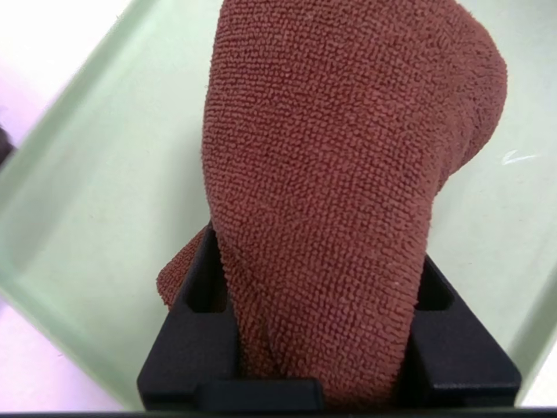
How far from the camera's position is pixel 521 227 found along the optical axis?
0.550ft

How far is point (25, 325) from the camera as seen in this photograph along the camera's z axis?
0.643ft

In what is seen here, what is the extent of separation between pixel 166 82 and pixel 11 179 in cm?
10.2

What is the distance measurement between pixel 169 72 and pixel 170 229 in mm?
91

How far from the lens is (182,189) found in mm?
197

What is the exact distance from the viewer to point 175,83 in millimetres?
212

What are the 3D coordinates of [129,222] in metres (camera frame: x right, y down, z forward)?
(-0.079, 0.007, 0.197)

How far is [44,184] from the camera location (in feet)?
0.687

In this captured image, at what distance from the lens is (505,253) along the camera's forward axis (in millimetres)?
166

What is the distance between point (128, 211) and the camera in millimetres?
199

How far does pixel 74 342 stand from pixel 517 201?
227 mm

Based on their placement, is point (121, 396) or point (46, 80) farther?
point (46, 80)

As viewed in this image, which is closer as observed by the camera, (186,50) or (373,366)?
(373,366)

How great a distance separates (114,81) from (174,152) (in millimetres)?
62

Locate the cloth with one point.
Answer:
[331, 173]

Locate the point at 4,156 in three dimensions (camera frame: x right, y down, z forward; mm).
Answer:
(-154, -29, 206)

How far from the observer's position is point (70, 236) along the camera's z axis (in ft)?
0.657
